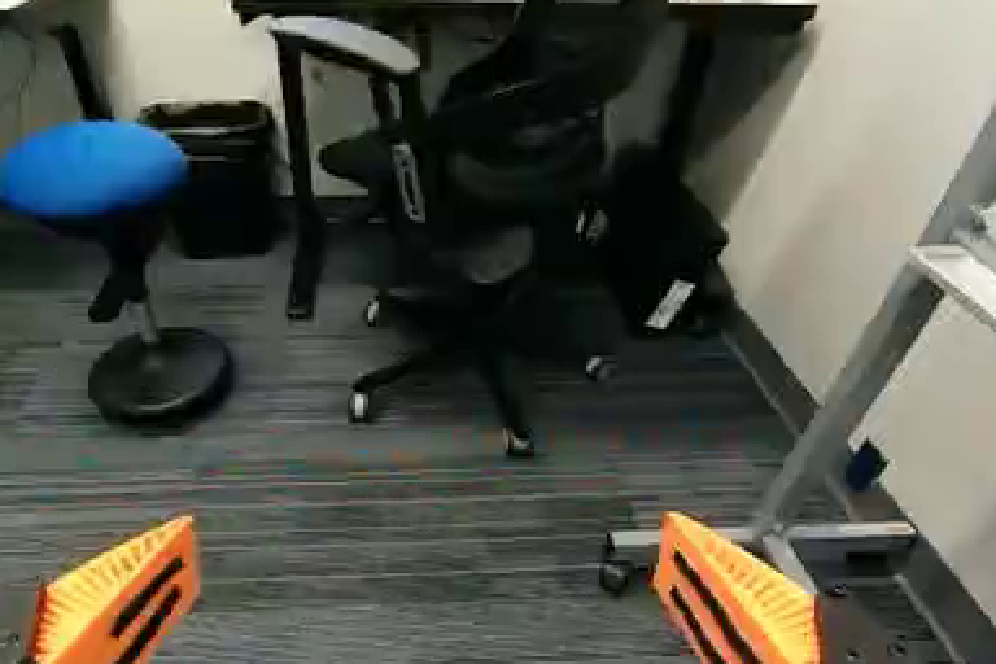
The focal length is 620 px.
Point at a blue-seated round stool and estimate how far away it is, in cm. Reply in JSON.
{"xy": [92, 182], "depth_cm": 100.8}
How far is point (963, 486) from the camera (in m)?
0.991
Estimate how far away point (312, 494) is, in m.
1.250
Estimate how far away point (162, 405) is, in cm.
133.8
